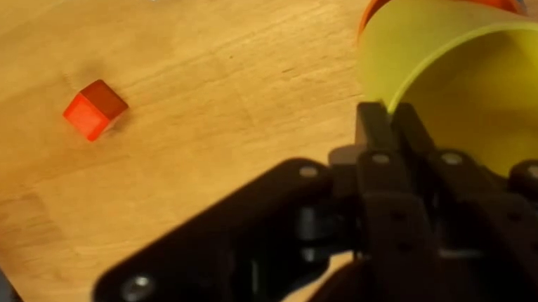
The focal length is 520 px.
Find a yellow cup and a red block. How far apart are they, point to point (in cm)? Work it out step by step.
Yellow cup: at (506, 103), depth ≈ 21.8 cm
Red block: at (96, 110), depth ≈ 44.3 cm
Offset across the image ≈ 25.8 cm
Depth offset = 44.3 - 21.8 = 22.5 cm
Total distance = √(offset across the image² + depth offset²) = √(25.8² + 22.5²) = 34.2 cm
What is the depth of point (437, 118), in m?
0.231
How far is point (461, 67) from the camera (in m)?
0.231
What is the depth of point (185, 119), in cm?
45.0
